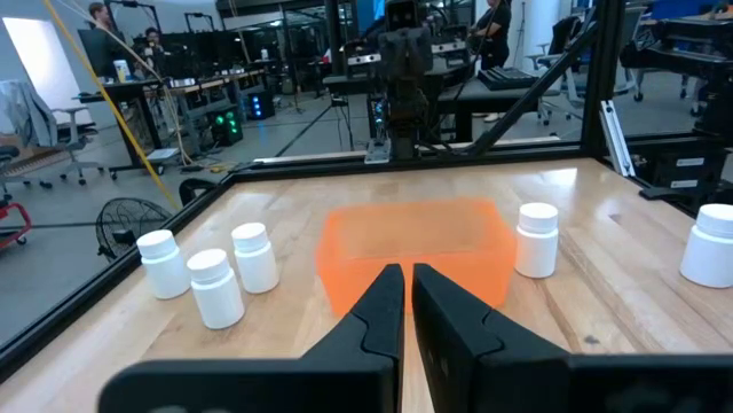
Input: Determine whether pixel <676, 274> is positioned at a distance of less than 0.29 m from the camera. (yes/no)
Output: No.
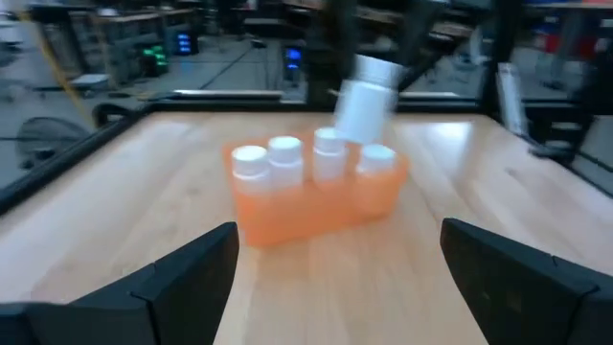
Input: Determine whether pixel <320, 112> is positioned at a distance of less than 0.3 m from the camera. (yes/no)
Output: No.
